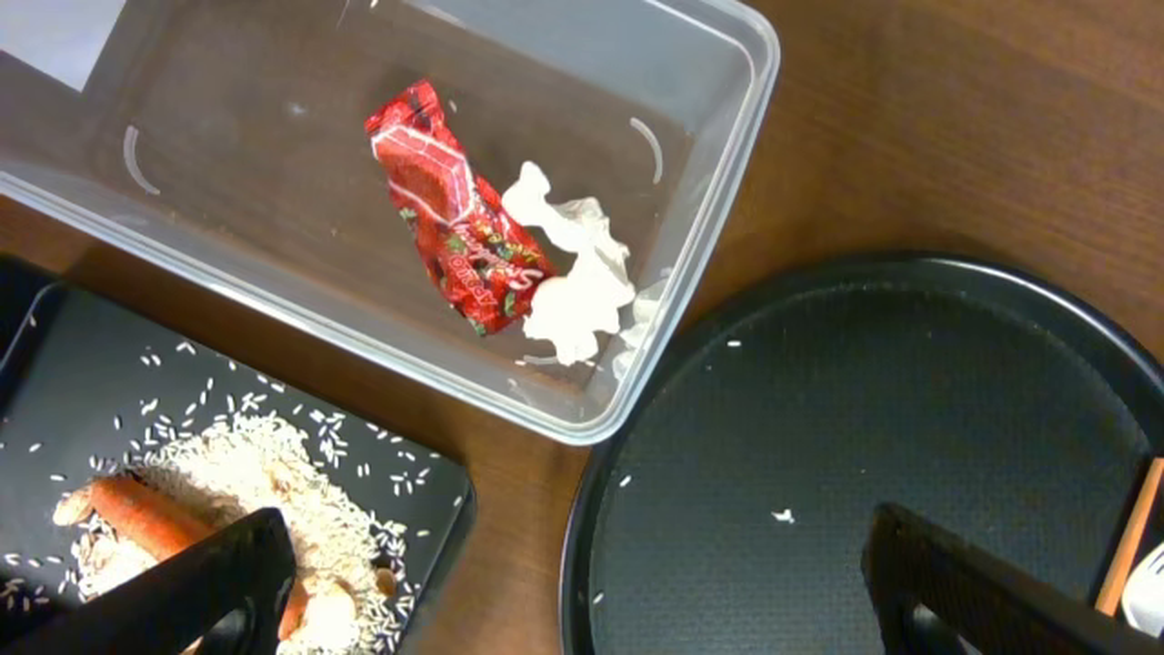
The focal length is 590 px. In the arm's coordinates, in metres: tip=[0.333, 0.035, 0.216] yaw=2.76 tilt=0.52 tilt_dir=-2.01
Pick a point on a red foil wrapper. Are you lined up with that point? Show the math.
Red foil wrapper: at (482, 257)
Going straight down, the gripper lands at: (567, 440)
Offset right in the image ≈ -0.045 m
Offset up in the image ≈ 0.084 m
Image right, in the arm's axes = (cos(yaw), sin(yaw)) = (cos(2.76), sin(2.76)) = (-0.928, 0.372)
Image up, in the arm's axes = (-sin(yaw), cos(yaw)) = (-0.372, -0.928)
Move = offset right · image right + offset up · image up = -0.045 · (-0.928, 0.372) + 0.084 · (-0.372, -0.928) = (0.011, -0.095) m
Goal = tip + move = (0.333, 0.035) + (0.011, -0.095) = (0.344, -0.060) m
Length of the move = √(0.011² + (-0.095)²) = 0.096 m
Lined up (within 0.02 m)? 0.096 ≥ 0.02, so no
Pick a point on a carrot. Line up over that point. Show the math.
Carrot: at (142, 515)
Going straight down, the gripper lands at: (567, 440)
Offset right in the image ≈ -0.209 m
Offset up in the image ≈ -0.049 m
Image right, in the arm's axes = (cos(yaw), sin(yaw)) = (cos(2.76), sin(2.76)) = (-0.928, 0.372)
Image up, in the arm's axes = (-sin(yaw), cos(yaw)) = (-0.372, -0.928)
Move = offset right · image right + offset up · image up = -0.209 · (-0.928, 0.372) + (-0.049) · (-0.372, -0.928) = (0.212, -0.032) m
Goal = tip + move = (0.333, 0.035) + (0.212, -0.032) = (0.545, 0.003) m
Length of the move = √(0.212² + (-0.032)²) = 0.214 m
Lined up to begin with (within 0.02 m)? 0.214 ≥ 0.02, so no
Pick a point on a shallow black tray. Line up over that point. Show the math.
Shallow black tray: at (912, 381)
Going straight down, the gripper lands at: (567, 440)
Offset right in the image ≈ 0.192 m
Offset up in the image ≈ 0.022 m
Image right, in the arm's axes = (cos(yaw), sin(yaw)) = (cos(2.76), sin(2.76)) = (-0.928, 0.372)
Image up, in the arm's axes = (-sin(yaw), cos(yaw)) = (-0.372, -0.928)
Move = offset right · image right + offset up · image up = 0.192 · (-0.928, 0.372) + 0.022 · (-0.372, -0.928) = (-0.186, 0.051) m
Goal = tip + move = (0.333, 0.035) + (-0.186, 0.051) = (0.147, 0.086) m
Length of the move = √((-0.186)² + 0.051²) = 0.193 m
Lined up to begin with (within 0.02 m)? 0.193 ≥ 0.02, so no
